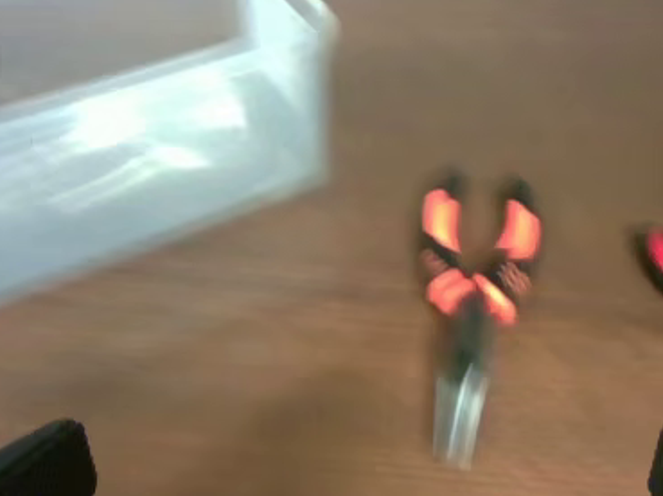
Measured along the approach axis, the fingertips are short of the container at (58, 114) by 16 cm.
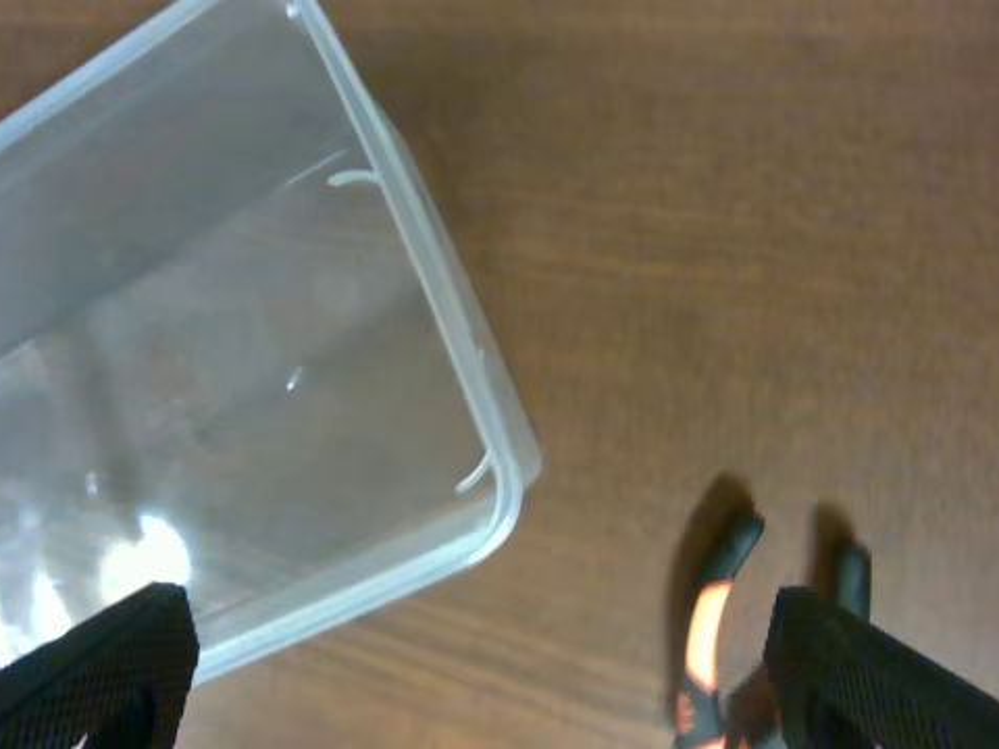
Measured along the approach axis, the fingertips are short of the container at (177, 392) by 21 cm.
